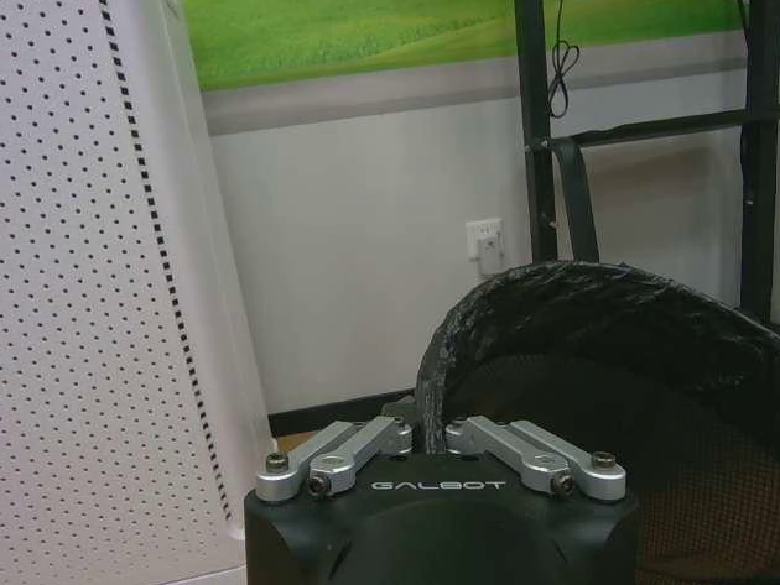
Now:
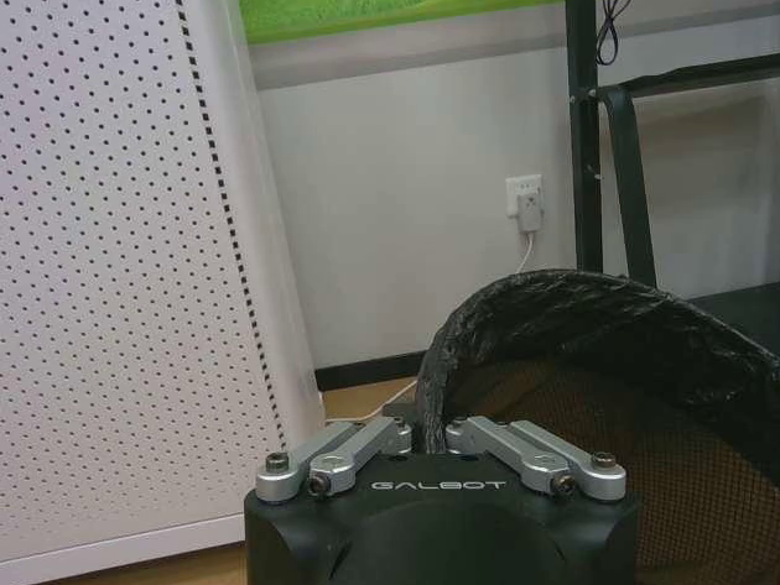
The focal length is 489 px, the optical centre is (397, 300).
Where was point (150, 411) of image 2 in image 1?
[81, 474]
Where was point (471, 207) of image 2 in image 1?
[431, 250]
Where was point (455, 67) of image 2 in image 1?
[413, 115]
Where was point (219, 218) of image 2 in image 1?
[158, 274]
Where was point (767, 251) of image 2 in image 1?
[718, 293]
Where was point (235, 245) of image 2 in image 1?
[175, 301]
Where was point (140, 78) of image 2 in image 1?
[76, 134]
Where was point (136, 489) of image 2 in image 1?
[63, 558]
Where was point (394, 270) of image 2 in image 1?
[354, 313]
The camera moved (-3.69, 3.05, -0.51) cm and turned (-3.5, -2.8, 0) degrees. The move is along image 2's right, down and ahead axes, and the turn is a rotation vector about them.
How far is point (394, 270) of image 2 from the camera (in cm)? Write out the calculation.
In image 1: (354, 313)
Lens distortion: small
With the camera's turn undone = (354, 313) rotated by (3.5, 2.8, 0) degrees = (378, 283)
Shift in x = 378 - 394 = -16 px
Pixels from centre = 378 - 397 = -19 px
Depth = (focal length * move right - pixels from centre * move ahead) / shift = (489 * (-3.69) - (-19) * (-0.51)) / (-16) = (-1804.41 - 9.69) / (-16) = -1814.1 / (-16) = 113.4 cm
